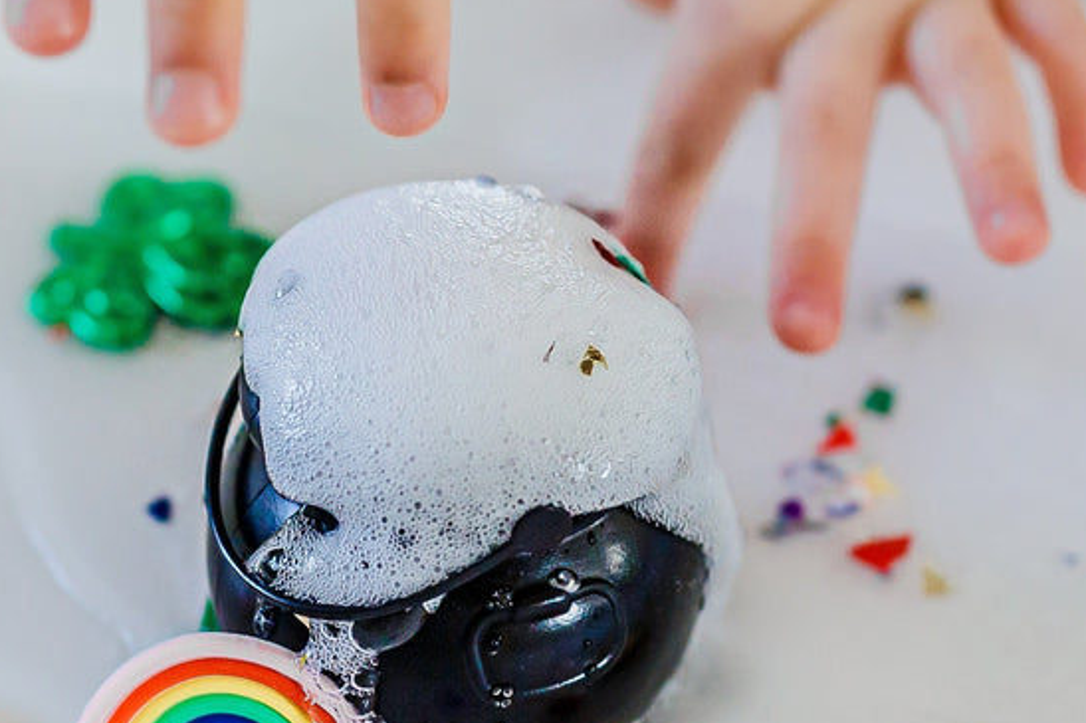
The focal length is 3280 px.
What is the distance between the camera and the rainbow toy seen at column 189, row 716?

40.9 cm

